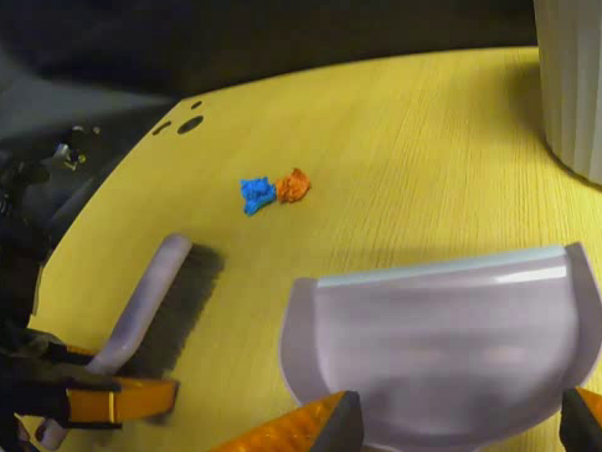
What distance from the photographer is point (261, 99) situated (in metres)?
0.633

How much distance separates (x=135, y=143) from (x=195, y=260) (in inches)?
21.47

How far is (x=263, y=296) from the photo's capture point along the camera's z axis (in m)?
0.327

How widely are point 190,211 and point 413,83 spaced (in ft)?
1.123

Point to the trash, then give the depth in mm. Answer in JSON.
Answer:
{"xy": [258, 193], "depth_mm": 407}

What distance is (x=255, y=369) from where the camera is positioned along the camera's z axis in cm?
28.1

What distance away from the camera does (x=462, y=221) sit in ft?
0.961

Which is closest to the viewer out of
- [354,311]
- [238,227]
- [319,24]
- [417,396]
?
[417,396]

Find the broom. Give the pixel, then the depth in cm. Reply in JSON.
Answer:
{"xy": [145, 307], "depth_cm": 31.1}

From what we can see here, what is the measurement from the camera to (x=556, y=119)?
25.6 centimetres

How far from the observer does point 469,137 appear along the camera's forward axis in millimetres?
364

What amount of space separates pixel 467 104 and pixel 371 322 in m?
0.313

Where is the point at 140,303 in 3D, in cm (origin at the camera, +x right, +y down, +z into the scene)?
(-14.1, 7.0, 31.3)

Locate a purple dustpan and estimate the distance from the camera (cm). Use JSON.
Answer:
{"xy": [443, 343], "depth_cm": 22.4}

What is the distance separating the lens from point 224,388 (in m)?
0.281

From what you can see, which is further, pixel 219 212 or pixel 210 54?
pixel 210 54

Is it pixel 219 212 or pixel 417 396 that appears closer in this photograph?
pixel 417 396

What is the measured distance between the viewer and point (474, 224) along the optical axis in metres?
0.285

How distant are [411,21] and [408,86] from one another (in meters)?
0.127

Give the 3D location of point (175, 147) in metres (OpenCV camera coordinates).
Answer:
(-0.216, -0.140, 0.625)
